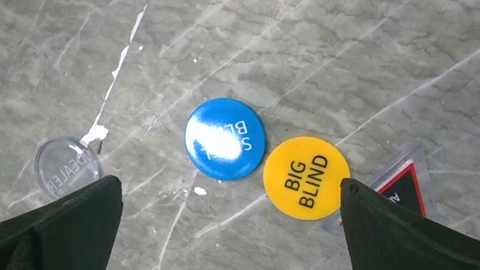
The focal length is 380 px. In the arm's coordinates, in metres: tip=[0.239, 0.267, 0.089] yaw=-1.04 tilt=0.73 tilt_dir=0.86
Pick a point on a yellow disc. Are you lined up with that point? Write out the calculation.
Yellow disc: pixel (306, 167)
Spot straight below the gripper: (271, 146)
Error right in the image ≈ 0.021 m
Error up in the image ≈ -0.011 m
Image right, in the arm's axes = (cos(yaw), sin(yaw)) = (cos(-1.04), sin(-1.04)) = (0.506, -0.862)
Image up, in the arm's axes = (-sin(yaw), cos(yaw)) = (0.862, 0.506)
Move = error right · image right + error up · image up = 0.021 · (0.506, -0.862) + (-0.011) · (0.862, 0.506) = (0.001, -0.024) m
New position = tip + move = (0.239, 0.267) + (0.001, -0.024) = (0.240, 0.243) m
Distance to move = √(0.001² + (-0.024)²) = 0.024 m
Lined up (within 0.02 m)? 0.024 ≥ 0.02, so no
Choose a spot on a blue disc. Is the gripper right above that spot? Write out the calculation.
Blue disc: pixel (225, 130)
Spot straight below the gripper: (271, 146)
Error right in the image ≈ -0.026 m
Error up in the image ≈ 0.008 m
Image right, in the arm's axes = (cos(yaw), sin(yaw)) = (cos(-1.04), sin(-1.04)) = (0.506, -0.862)
Image up, in the arm's axes = (-sin(yaw), cos(yaw)) = (0.862, 0.506)
Move = error right · image right + error up · image up = -0.026 · (0.506, -0.862) + 0.008 · (0.862, 0.506) = (-0.006, 0.026) m
New position = tip + move = (0.239, 0.267) + (-0.006, 0.026) = (0.233, 0.293) m
Distance to move = √((-0.006)² + 0.026²) = 0.027 m
Lined up (within 0.02 m)? 0.027 ≥ 0.02, so no
